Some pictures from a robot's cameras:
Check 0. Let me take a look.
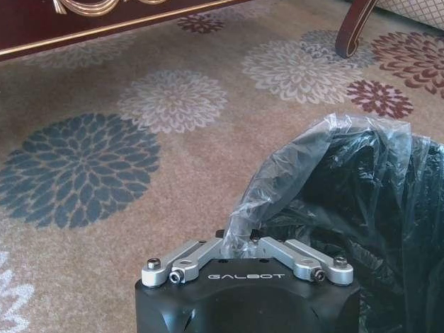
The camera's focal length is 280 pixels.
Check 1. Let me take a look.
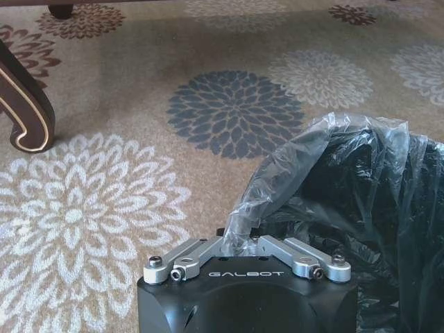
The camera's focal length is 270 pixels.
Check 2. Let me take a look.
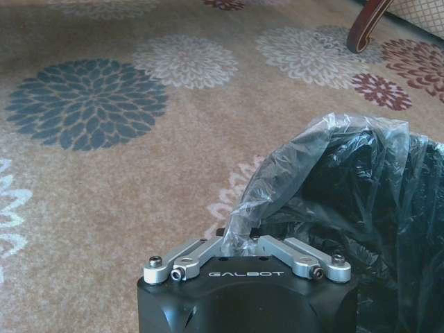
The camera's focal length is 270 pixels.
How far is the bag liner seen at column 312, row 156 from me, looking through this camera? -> 21.9 centimetres
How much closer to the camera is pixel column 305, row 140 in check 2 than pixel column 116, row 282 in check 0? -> 28.6 centimetres
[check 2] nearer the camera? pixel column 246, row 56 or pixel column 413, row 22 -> pixel column 246, row 56
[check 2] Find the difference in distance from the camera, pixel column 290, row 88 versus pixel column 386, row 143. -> 64.9 centimetres
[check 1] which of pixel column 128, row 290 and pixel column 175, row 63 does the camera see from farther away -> pixel column 175, row 63
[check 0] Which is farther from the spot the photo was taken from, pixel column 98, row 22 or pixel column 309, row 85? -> pixel column 309, row 85
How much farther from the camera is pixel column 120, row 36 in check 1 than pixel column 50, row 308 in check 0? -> 50.1 centimetres
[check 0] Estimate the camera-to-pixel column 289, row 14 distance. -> 137.3 centimetres
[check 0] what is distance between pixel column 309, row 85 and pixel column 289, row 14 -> 62.5 centimetres
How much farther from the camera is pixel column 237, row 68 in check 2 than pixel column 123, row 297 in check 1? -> 45.7 centimetres
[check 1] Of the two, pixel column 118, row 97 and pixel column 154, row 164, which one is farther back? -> pixel column 118, row 97
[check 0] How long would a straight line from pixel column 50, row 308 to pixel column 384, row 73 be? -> 122.6 centimetres
